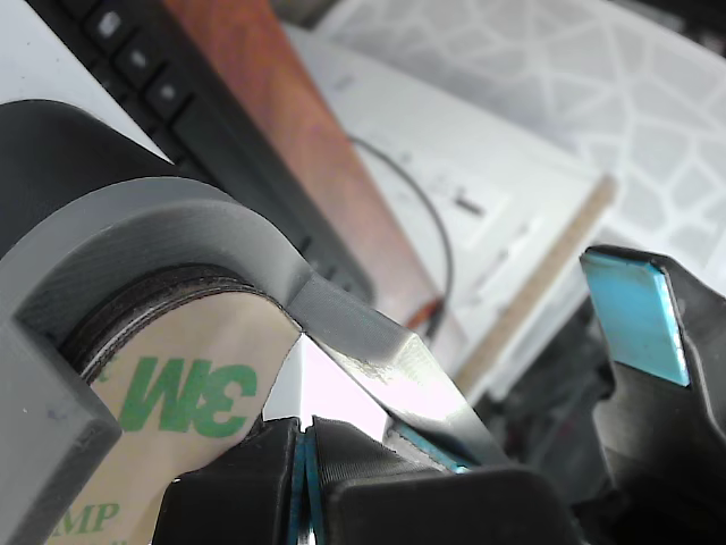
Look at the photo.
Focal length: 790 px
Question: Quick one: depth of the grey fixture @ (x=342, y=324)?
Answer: Roughly 12.0 cm from the viewpoint.

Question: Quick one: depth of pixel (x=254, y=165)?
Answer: Roughly 56.1 cm from the viewpoint.

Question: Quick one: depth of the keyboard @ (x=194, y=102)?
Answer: Roughly 48.1 cm from the viewpoint.

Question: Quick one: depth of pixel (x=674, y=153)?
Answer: Roughly 195.0 cm from the viewpoint.

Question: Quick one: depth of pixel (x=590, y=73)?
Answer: Roughly 201.6 cm from the viewpoint.

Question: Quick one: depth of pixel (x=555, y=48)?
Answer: Roughly 203.6 cm from the viewpoint.

